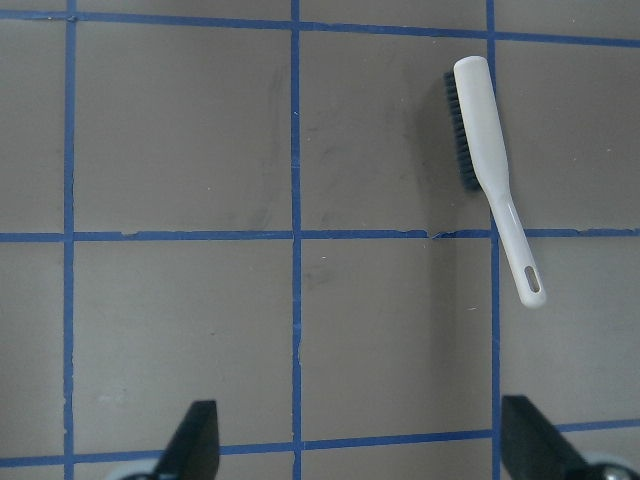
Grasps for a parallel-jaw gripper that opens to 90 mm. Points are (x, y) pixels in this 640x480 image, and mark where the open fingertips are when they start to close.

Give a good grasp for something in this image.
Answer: [[458, 187], [512, 178]]

